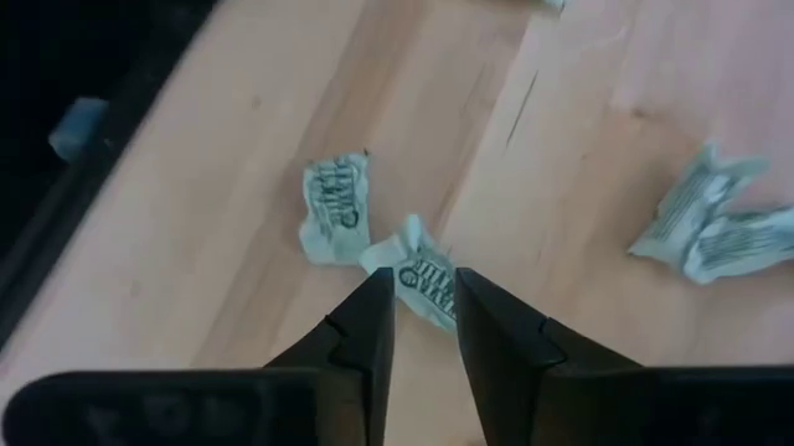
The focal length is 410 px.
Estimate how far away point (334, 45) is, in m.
0.184
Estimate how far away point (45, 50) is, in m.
0.183
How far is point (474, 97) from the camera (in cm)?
17.8
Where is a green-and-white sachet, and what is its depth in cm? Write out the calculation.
Location: (410, 253)
Opposite edges: (400, 298), (448, 260)
Span in the image = √((448 - 400)² + (298 - 260)²) = 61 px
Physical span ≈ 2.3 cm
Distance = focal length · physical span / span in the image = 410 · 2.3 / 61 = 15.5 cm
